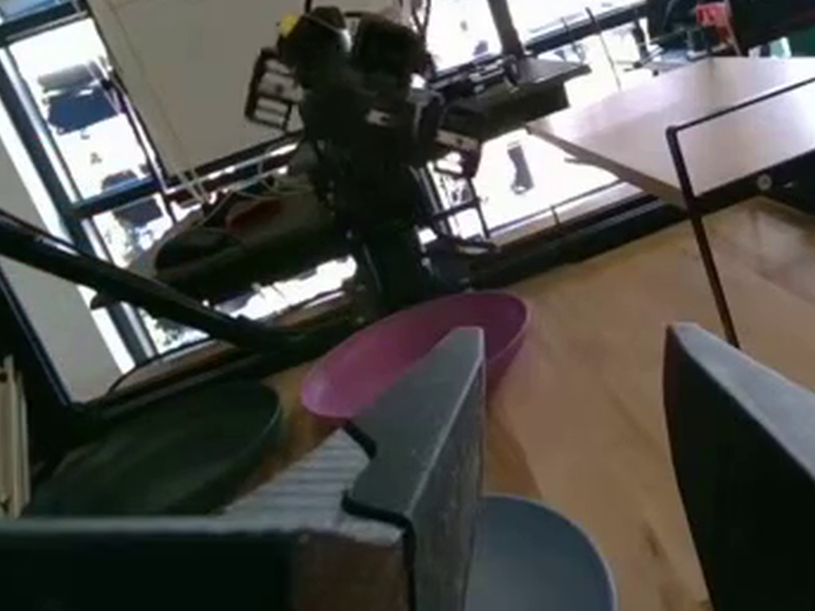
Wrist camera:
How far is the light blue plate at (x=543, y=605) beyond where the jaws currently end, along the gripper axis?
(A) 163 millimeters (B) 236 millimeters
(A)
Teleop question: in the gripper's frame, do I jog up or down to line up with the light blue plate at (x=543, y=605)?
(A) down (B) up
(A)
